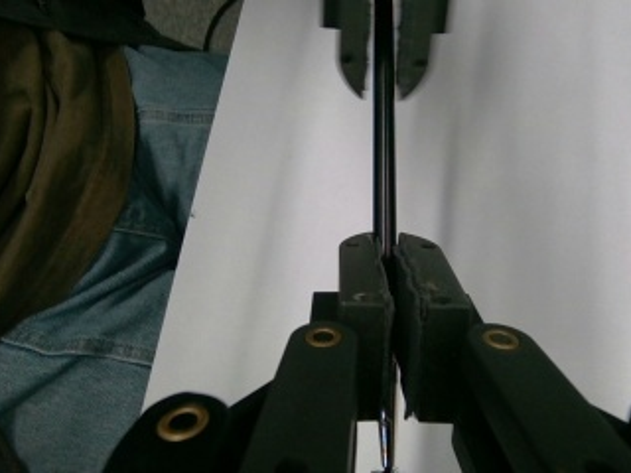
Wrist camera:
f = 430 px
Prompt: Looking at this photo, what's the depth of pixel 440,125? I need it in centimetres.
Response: That's 23.5 centimetres.

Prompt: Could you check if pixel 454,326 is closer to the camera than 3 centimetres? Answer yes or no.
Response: no

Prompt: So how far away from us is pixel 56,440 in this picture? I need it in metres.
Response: Close to 0.293 metres.

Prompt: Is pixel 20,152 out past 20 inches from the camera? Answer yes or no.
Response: no

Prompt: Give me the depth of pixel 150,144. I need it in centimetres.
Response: Pixel 150,144 sits about 31.8 centimetres away.

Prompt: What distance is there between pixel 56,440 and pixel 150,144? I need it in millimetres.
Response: It's about 210 millimetres.

